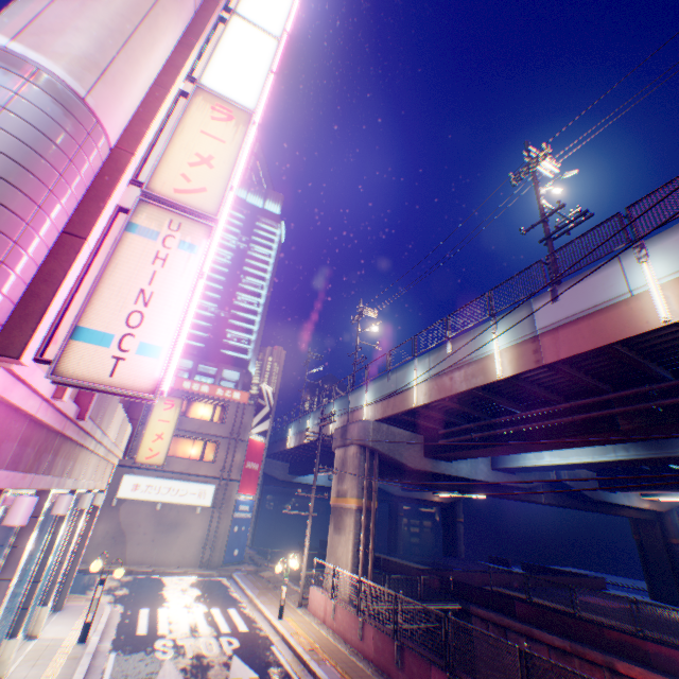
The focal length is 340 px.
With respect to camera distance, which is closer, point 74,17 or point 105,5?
point 74,17

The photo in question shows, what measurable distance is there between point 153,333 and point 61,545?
1138 centimetres

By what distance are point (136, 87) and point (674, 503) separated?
44.7 meters

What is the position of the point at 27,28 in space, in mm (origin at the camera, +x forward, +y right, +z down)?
(4328, -3983, -3970)

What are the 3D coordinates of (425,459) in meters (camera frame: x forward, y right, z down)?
(20.23, 5.15, 7.18)

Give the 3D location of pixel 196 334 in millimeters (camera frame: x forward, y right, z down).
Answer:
(57062, -23984, -802)

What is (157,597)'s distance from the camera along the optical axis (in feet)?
53.9

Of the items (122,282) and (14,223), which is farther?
(122,282)

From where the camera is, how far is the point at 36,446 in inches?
233

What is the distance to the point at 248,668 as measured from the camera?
10516 mm

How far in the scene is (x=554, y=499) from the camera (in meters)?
25.7

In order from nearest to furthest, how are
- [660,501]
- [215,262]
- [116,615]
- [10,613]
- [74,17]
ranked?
[74,17], [10,613], [116,615], [660,501], [215,262]

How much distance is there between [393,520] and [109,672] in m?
60.7

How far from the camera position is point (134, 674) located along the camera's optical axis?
9508 millimetres

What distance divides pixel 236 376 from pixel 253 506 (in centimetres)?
3198

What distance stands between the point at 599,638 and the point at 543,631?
8.09 feet

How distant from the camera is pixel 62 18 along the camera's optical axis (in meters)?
4.61

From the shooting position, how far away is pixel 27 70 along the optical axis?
4129 mm

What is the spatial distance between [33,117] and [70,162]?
0.53 meters

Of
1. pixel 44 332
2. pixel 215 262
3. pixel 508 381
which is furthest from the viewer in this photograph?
pixel 215 262

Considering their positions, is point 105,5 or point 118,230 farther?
point 118,230

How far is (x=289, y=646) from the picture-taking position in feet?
40.6

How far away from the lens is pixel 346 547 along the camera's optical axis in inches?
688
